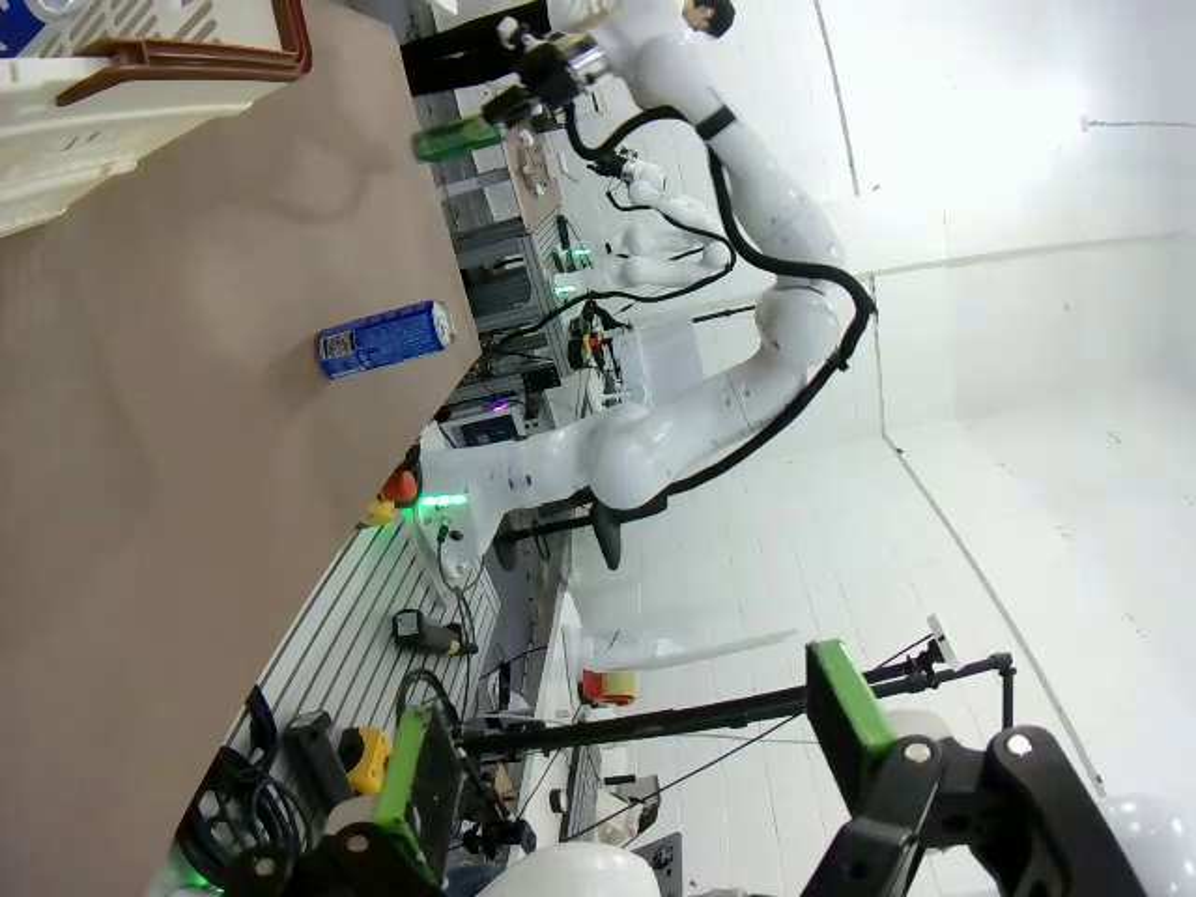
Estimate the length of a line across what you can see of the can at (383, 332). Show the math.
Real span ≈ 5.2 cm
Endpoints: (378, 315), (392, 364)
Span in the image = √((392 − 378)² + (364 − 315)²) = 51 px
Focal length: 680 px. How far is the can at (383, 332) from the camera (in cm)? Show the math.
Depth = focal length × real span ÷ span in the image = 680 × 5.2 ÷ 51 = 69.3 cm
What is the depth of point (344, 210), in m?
0.802
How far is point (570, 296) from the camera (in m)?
2.630
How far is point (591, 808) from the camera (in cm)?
124.2
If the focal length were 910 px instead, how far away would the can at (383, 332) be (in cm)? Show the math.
Depth = focal length × real span ÷ span in the image = 910 × 5.2 ÷ 51 = 92.8 cm
